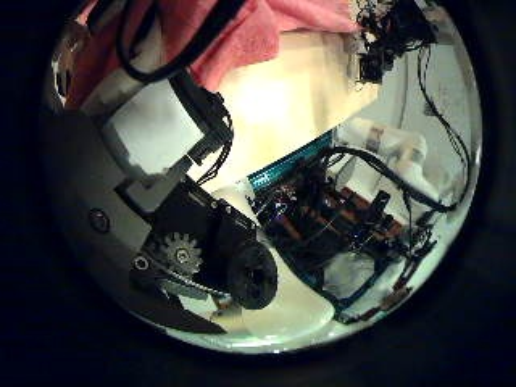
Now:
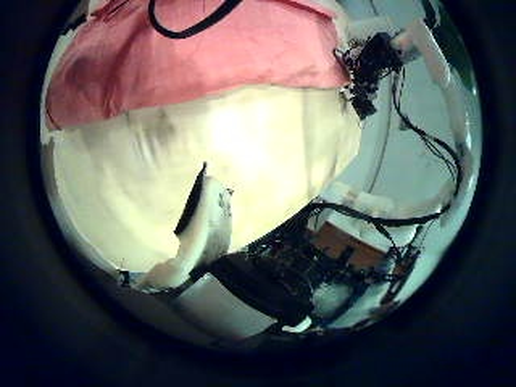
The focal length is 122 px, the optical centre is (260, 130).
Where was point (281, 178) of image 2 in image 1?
[282, 69]
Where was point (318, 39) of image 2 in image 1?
out of view
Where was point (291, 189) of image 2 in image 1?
[298, 94]
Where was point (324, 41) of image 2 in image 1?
out of view
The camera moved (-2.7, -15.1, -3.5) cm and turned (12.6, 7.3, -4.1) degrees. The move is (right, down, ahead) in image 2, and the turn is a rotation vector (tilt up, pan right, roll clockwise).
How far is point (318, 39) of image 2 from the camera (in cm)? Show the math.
Match in image 1: out of view, so can't triangulate
Depth by eye ~ 21.8 cm
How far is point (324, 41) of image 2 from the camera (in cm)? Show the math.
Match in image 1: out of view, so can't triangulate
Depth by eye ~ 23.8 cm
